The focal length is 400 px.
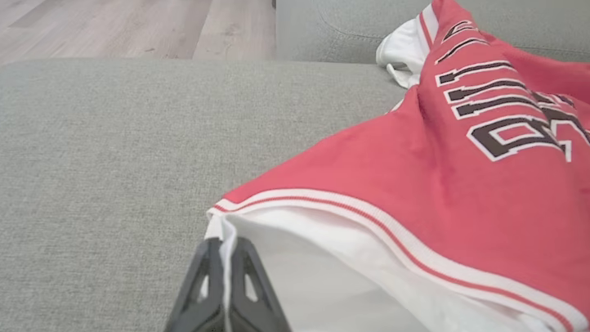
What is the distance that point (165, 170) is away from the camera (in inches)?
9.03

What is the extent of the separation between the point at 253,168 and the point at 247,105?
3.22 inches

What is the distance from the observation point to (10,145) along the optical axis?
0.791 ft

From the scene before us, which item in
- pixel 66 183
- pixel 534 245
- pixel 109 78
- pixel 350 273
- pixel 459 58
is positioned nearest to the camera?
pixel 350 273

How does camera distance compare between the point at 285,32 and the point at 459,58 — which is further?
the point at 285,32

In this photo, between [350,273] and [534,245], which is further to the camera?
[534,245]

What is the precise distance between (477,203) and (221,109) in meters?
0.178

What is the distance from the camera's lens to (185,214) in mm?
203

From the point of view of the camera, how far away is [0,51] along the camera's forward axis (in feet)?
3.984

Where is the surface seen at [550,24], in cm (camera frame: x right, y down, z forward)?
(35.5, -19.5, 64.4)

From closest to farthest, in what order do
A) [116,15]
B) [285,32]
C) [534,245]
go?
1. [534,245]
2. [285,32]
3. [116,15]

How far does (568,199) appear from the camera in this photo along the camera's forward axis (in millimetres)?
182

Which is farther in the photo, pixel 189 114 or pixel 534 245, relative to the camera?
pixel 189 114

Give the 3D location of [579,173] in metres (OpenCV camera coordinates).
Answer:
(0.147, 0.005, 0.232)

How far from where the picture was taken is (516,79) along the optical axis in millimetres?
243

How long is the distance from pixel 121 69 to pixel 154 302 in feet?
0.868

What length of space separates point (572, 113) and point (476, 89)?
0.063 meters

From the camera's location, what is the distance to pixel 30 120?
0.881 feet

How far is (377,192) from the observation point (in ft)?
0.631

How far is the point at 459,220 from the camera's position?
7.59 inches

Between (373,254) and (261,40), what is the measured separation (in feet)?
4.551

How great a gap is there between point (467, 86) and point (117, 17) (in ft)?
5.294

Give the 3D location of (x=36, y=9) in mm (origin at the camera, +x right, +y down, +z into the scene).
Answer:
(-1053, -652, 1553)
